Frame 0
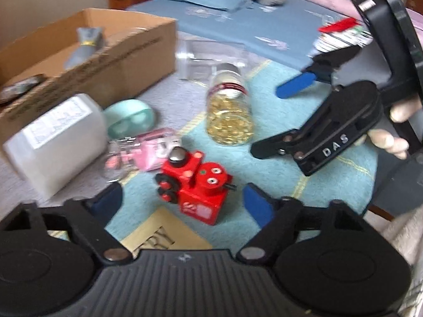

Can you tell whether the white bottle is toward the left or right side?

left

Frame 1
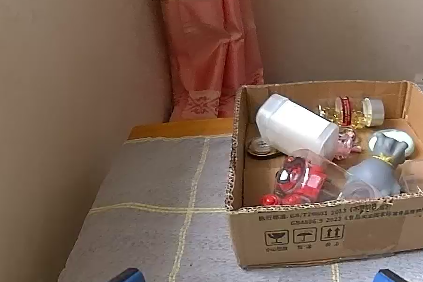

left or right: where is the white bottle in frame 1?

right

